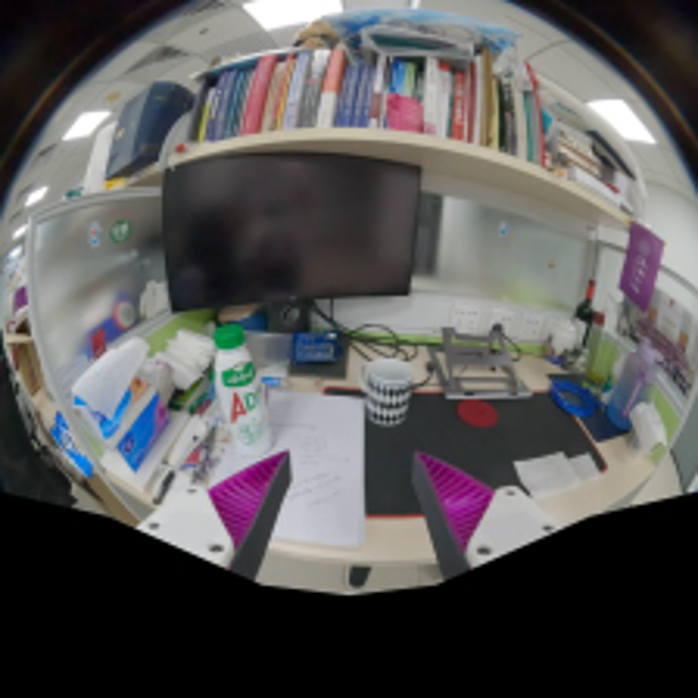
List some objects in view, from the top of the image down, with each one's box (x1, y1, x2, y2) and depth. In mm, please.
1. black computer monitor: [162, 153, 421, 312], 472 mm
2. white plastic bottle: [215, 324, 271, 455], 291 mm
3. patterned mug: [361, 358, 411, 427], 397 mm
4. black desk mat: [365, 393, 605, 514], 426 mm
5. white paper sheet: [212, 393, 365, 548], 395 mm
6. red round coaster: [458, 399, 499, 427], 460 mm

